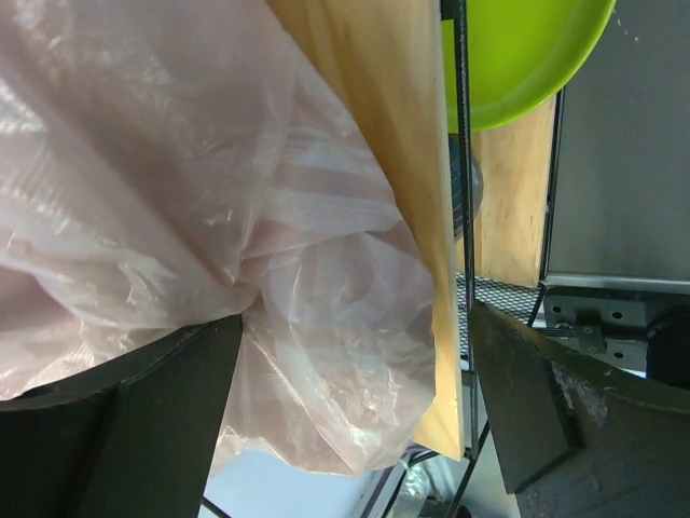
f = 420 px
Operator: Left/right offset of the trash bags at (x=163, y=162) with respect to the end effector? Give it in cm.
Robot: 4.7 left
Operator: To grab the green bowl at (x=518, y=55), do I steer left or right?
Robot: right
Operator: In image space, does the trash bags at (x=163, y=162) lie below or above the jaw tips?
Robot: Above.
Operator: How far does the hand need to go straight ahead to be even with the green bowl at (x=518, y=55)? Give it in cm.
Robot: 14.3
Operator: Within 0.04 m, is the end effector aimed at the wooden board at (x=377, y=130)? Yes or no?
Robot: No.
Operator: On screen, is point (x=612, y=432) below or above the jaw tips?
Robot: Below.
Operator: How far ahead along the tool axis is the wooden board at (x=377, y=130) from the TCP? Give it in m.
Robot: 0.029
